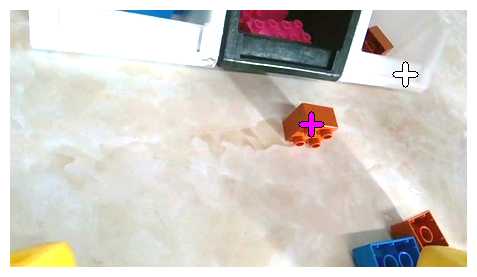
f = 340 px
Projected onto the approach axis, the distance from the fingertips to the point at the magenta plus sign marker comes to 0.17 metres.
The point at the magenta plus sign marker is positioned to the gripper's right.
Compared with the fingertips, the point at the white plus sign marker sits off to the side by 0.16 metres to the right.
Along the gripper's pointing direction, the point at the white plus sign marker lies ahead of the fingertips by 0.27 metres.
